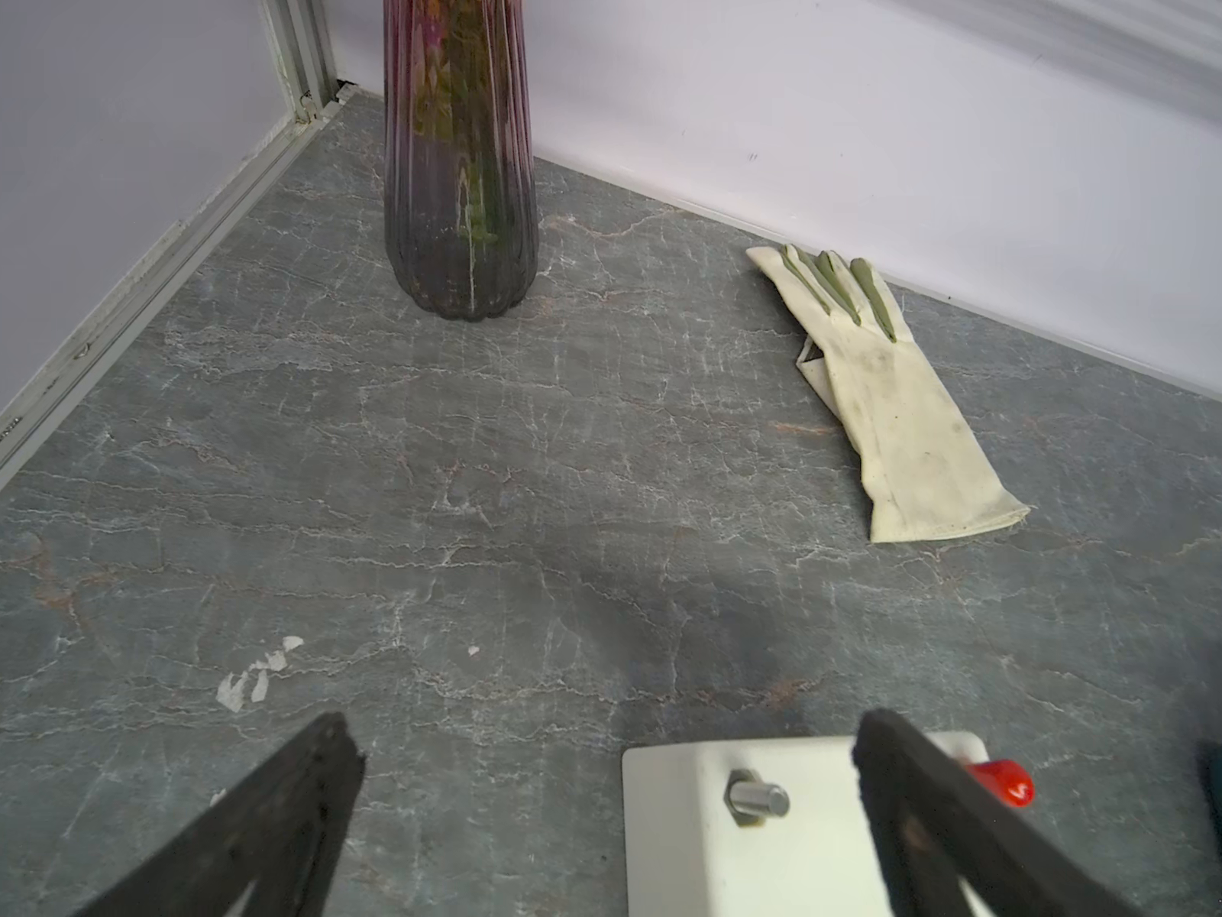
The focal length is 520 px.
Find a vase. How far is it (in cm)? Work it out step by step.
Pixel: (459, 150)
Edge pixels: (386, 160), (532, 160)
Size in pixels = 532 - 386 = 146 px
Actual size ~ 8.2 cm
Distance = focal length * actual size / size in pixels = 520 * 8.2 / 146 = 29.2 cm
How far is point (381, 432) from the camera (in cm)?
31.1
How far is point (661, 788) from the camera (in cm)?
19.2
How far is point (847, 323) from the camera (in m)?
0.408
